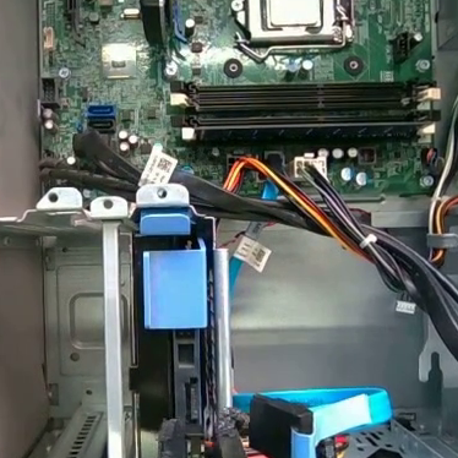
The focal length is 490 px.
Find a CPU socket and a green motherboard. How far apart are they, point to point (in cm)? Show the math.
CPU socket: pixel (288, 10), depth ~ 29.5 cm
Green motherboard: pixel (101, 61), depth ~ 30.0 cm
Offset in the image plane ~ 11.9 cm
Depth offset = 30.0 - 29.5 = 0.5 cm
Straight-line distance = sqrt(offset in the image plane**2 + depth offset**2) = sqrt(11.9**2 + 0.5**2) = 11.9 cm
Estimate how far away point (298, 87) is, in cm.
29.3
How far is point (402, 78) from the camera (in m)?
0.30
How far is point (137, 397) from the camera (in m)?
0.17
